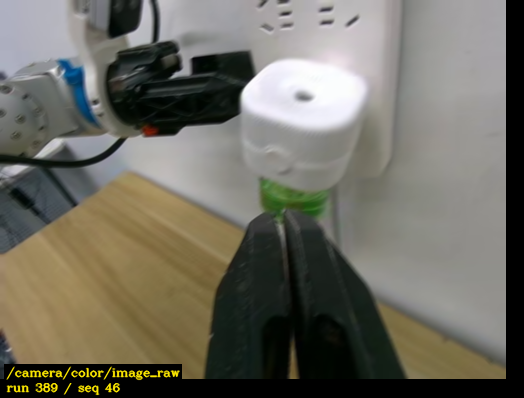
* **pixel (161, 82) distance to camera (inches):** 7.8
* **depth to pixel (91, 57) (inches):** 7.6
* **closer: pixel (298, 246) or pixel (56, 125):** pixel (298, 246)
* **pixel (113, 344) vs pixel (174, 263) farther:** pixel (174, 263)
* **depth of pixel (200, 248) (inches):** 16.8
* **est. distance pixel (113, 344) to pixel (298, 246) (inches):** 14.2
